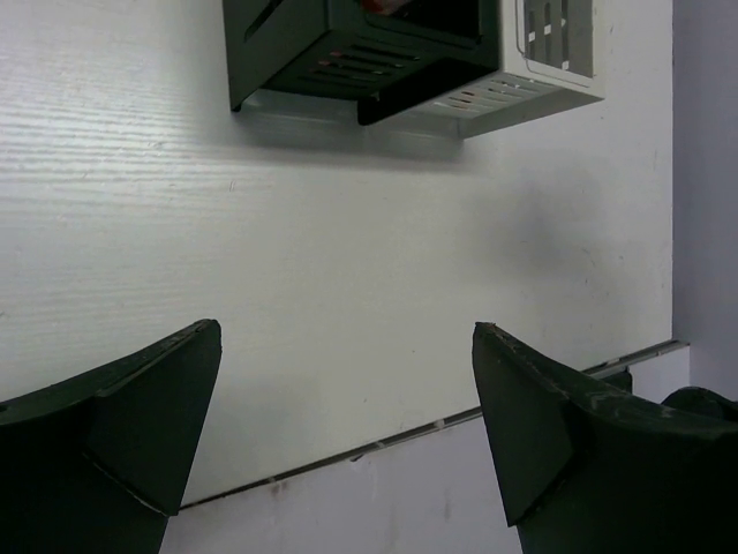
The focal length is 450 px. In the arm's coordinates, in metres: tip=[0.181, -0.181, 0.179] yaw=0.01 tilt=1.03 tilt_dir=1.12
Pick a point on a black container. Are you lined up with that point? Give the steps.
Black container: at (331, 49)
Going straight down, the gripper lands at: (197, 304)
Error right in the picture ≈ 0.030 m
Error up in the picture ≈ 0.126 m
Picture right, in the arm's axes = (cos(yaw), sin(yaw)) = (cos(0.01), sin(0.01)) = (1.000, 0.010)
Picture up, in the arm's axes = (-sin(yaw), cos(yaw)) = (-0.010, 1.000)
Move = error right × picture right + error up × picture up = 0.030 × (1.000, 0.010) + 0.126 × (-0.010, 1.000) = (0.029, 0.126) m
New position = tip + move = (0.181, -0.181) + (0.029, 0.126) = (0.210, -0.055) m
Length of the move = √(0.029² + 0.126²) = 0.129 m
Lined up (within 0.02 m)? 0.129 ≥ 0.02, so no
